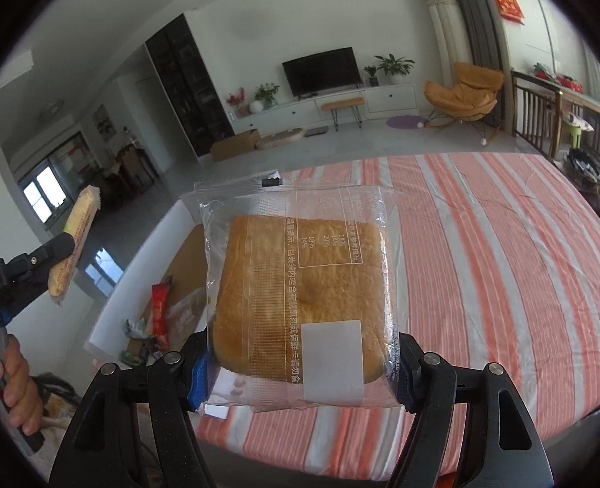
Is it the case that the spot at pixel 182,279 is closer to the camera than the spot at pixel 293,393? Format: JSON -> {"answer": false}
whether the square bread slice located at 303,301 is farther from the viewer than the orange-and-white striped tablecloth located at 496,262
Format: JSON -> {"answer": false}
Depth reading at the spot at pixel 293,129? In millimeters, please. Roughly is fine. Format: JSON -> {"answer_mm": 2740}
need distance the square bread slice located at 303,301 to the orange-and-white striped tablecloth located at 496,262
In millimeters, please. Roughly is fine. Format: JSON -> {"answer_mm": 386}
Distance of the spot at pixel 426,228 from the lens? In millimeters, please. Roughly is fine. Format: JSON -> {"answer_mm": 397}
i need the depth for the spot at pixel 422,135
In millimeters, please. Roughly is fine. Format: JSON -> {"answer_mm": 1825}
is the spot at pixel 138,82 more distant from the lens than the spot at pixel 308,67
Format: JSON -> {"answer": true}
